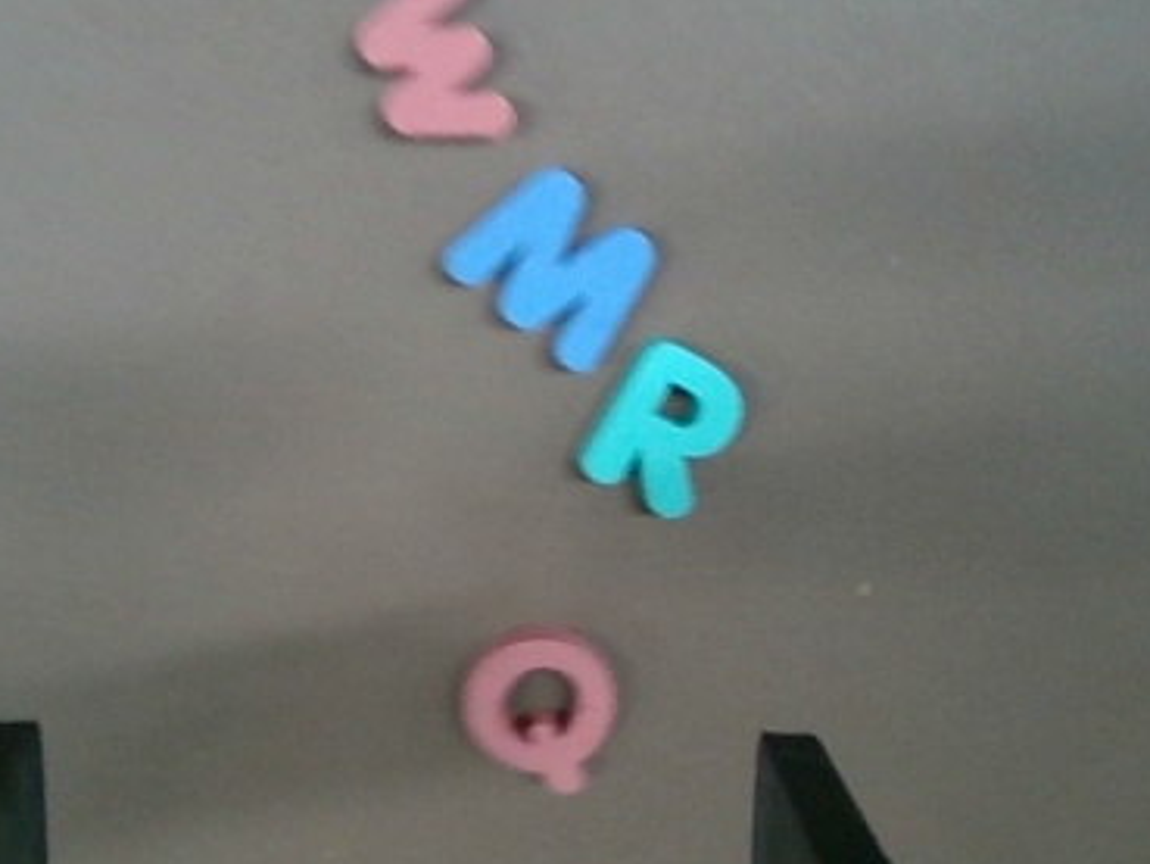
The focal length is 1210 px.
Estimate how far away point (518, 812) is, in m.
0.278
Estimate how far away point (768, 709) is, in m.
0.275
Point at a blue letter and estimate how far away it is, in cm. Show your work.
Location: (525, 235)
Opposite edges: (492, 210), (626, 317)
Size in the image = sqrt((626 - 492)**2 + (317 - 210)**2) = 171 px
True size ~ 3.5 cm
Depth = focal length * true size / size in the image = 1210 * 3.5 / 171 = 24.8 cm
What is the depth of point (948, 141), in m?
0.253
